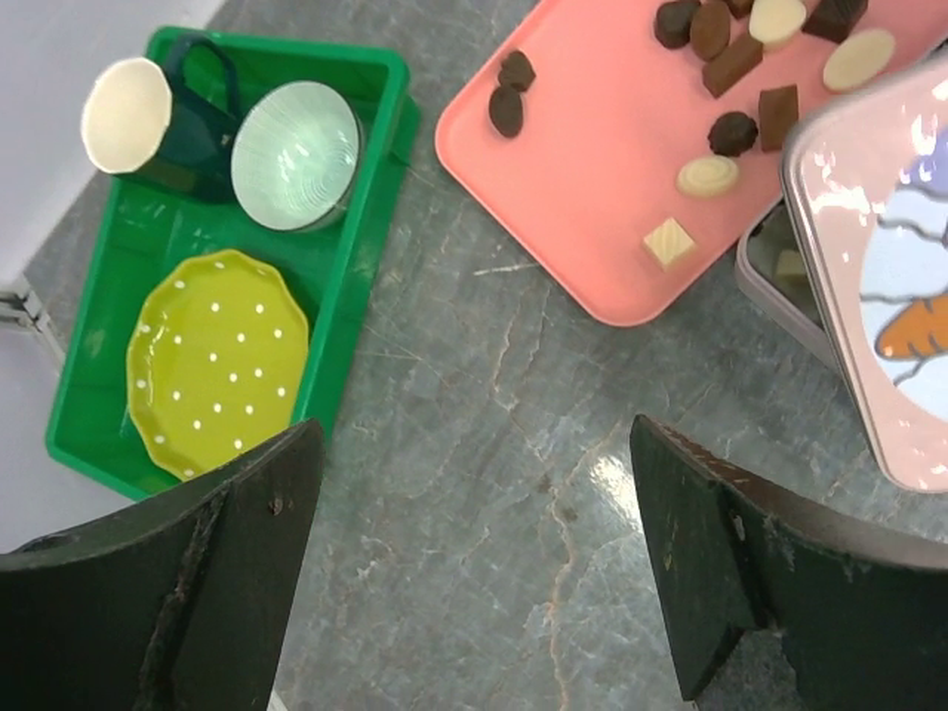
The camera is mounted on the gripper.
Work out how far left or right the lid @ (867, 162) is from the claw. Roughly is fine. Reply in plain English.
Answer: Approximately 5 in to the right.
Please say distance from gripper finger tip until the yellow-green dish @ (218, 347). Roughly is fine. Reply in plain English.
Answer: Roughly 16 in.
If the gripper moves 7 in in the direction it points, is it still short of the lid @ (867, 162), or not? Write 1 for yes and 0 for no.
Answer: 0
how much left or right till im lined up with the tray @ (619, 110)
Roughly is fine. Reply in plain English.
Answer: It's 4 in to the right.
By how much should the gripper move forward to bring its tips level with the tray @ (619, 110)? Roughly is fine. Reply in plain English.
Answer: Around 12 in forward.
